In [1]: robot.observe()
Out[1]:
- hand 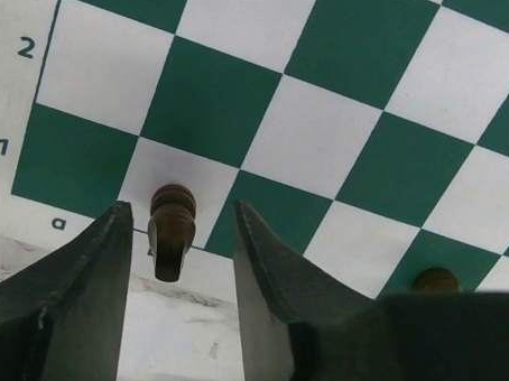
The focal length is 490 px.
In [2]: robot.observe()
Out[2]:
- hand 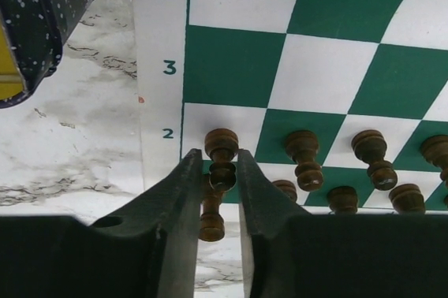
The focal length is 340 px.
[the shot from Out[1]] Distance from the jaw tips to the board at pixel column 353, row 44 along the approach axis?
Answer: 4.3cm
